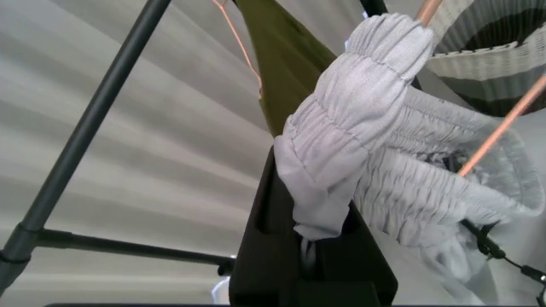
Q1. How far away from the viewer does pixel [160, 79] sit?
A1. 99.4 cm

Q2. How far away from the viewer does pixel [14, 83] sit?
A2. 74.9 cm

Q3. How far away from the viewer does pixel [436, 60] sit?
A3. 81.6 cm

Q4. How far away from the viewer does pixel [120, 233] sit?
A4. 108.7 cm

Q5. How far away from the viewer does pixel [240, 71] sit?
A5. 118.6 cm

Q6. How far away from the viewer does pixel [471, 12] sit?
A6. 93.6 cm

